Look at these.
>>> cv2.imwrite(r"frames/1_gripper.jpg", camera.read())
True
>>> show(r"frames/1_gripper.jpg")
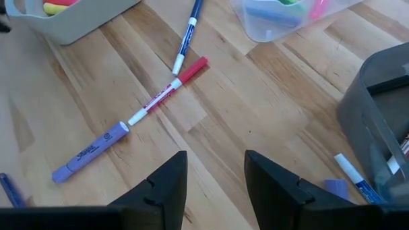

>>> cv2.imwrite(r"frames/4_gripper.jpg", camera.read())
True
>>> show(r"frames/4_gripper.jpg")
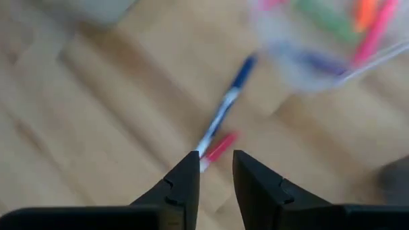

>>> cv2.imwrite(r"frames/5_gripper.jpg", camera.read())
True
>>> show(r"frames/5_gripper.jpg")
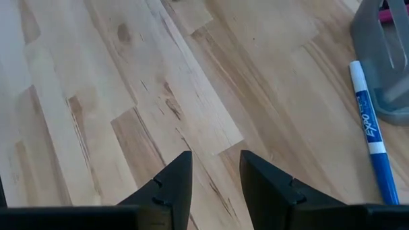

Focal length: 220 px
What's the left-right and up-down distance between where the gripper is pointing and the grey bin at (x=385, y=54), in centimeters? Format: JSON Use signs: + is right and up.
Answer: {"right_cm": 14.7, "up_cm": 4.5}
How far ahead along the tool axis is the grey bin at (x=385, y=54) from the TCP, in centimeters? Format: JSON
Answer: {"value_cm": 9.3}
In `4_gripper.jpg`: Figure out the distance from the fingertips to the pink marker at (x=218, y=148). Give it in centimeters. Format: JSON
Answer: {"value_cm": 13.3}
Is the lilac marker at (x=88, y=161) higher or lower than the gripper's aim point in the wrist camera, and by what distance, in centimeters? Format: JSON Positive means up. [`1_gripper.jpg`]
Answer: {"up_cm": -9.5}
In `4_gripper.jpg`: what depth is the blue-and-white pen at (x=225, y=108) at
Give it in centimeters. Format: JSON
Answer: {"value_cm": 24.3}
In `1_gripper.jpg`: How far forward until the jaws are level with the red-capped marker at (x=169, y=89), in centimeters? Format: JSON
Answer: {"value_cm": 19.4}
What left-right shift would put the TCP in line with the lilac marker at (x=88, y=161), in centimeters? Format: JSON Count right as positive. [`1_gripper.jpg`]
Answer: {"right_cm": -15.5}
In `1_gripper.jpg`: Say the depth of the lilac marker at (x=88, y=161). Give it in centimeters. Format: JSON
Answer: {"value_cm": 29.0}
